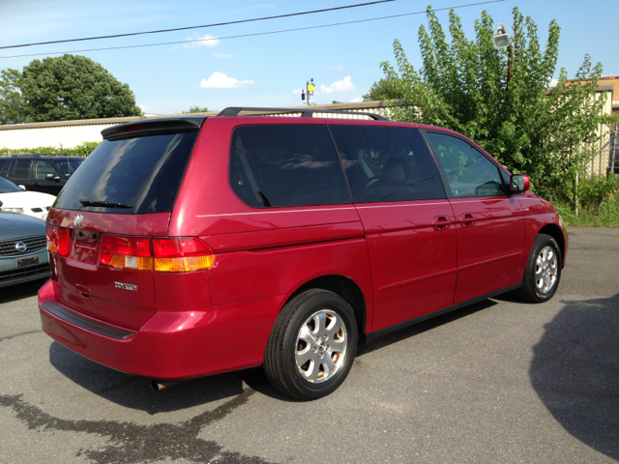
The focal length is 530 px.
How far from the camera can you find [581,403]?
3.32m

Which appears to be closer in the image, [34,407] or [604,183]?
[34,407]

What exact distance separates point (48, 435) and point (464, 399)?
257 centimetres

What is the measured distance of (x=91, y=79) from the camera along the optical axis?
5412 cm

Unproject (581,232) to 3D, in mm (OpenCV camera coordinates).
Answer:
(5451, 10, 10539)

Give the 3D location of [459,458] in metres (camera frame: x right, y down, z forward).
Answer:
(0.78, 1.18, 2.74)

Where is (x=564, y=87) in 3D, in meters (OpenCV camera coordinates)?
(5.27, -2.99, 10.88)

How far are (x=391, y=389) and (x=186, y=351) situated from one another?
1.50 meters

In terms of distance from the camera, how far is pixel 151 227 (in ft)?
9.41

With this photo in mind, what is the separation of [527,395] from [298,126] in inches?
92.7

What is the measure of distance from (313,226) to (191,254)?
855 mm

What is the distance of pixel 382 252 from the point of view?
3.78 m

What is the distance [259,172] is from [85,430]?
1.88 m

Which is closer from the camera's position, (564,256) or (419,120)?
(564,256)

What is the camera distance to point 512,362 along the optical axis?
4023 millimetres

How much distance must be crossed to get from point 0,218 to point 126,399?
424 cm

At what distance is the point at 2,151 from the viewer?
27.0 m

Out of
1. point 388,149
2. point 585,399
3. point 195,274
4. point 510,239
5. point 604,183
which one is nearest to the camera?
point 195,274

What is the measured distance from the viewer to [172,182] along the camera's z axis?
297 centimetres

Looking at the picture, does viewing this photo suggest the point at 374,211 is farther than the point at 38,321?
No

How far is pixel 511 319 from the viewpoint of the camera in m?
5.07

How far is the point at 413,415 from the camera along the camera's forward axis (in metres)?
3.23

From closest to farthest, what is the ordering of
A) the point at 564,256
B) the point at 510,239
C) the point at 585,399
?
1. the point at 585,399
2. the point at 510,239
3. the point at 564,256
